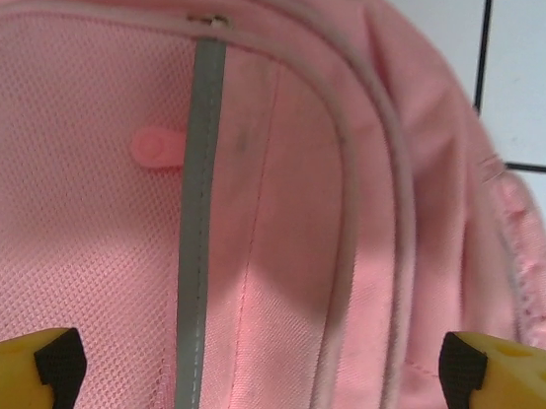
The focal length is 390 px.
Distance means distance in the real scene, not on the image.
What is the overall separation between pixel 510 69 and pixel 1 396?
241 millimetres

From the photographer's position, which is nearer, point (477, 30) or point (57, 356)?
point (57, 356)

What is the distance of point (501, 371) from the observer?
7.4 centimetres

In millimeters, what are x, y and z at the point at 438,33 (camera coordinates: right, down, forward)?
(84, -88, 202)

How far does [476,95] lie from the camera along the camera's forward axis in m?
0.203

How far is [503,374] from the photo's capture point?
0.074 m

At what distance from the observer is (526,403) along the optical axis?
0.223ft

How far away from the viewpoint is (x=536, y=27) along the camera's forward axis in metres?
0.204

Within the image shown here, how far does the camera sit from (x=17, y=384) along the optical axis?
6.8cm

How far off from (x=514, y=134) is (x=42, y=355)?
0.222 meters

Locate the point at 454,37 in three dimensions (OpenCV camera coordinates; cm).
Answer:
(9.2, -8.5, 20.2)

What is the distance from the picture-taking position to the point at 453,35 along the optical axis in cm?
20.2

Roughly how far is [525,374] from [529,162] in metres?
0.167

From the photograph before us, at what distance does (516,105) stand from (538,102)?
0.44 inches

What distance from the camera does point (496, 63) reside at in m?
0.203
